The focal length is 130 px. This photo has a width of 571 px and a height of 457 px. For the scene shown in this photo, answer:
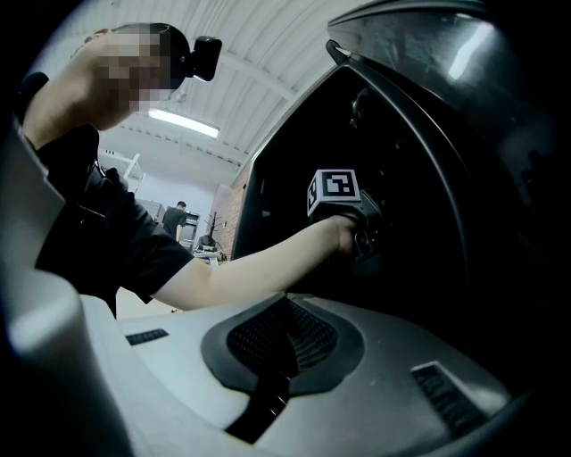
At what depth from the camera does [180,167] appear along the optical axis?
7.118 ft

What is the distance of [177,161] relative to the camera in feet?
6.870

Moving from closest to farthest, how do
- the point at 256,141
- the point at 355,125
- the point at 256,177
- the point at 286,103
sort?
the point at 355,125 < the point at 256,177 < the point at 286,103 < the point at 256,141

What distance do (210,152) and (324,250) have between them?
317.4 centimetres

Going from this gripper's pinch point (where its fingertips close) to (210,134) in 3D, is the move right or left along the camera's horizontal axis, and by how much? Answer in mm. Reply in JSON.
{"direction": "left", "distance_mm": 1104}

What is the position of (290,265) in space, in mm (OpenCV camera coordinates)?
(5, 54, 188)

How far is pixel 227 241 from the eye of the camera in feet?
6.392

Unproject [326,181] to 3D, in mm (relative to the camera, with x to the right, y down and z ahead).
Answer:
(63, -73, 203)

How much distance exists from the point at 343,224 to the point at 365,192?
6.1 cm

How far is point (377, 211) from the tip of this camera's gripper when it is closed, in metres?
0.177

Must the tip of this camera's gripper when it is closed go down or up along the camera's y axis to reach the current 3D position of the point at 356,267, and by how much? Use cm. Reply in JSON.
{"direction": "down", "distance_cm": 6.4}

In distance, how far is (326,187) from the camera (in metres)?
0.200

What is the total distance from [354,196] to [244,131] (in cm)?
254.2

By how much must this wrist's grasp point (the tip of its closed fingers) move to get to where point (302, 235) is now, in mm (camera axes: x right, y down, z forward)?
(31, -41, 100)

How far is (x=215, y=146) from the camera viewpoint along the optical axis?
217.9 cm

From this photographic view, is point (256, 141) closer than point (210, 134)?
No

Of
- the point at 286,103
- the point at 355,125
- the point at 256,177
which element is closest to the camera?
the point at 355,125

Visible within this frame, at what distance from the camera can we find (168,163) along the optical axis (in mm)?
2015

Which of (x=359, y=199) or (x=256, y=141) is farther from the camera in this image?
(x=256, y=141)

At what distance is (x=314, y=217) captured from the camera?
240mm

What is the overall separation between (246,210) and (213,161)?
9.676 ft

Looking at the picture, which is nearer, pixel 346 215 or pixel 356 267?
pixel 346 215

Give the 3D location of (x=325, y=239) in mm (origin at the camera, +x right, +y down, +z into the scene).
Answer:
(58, 18, 199)

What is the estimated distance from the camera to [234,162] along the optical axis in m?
2.640

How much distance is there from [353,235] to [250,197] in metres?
0.249

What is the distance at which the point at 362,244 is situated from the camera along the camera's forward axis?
19.8 centimetres

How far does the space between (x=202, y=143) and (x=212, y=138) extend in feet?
0.717
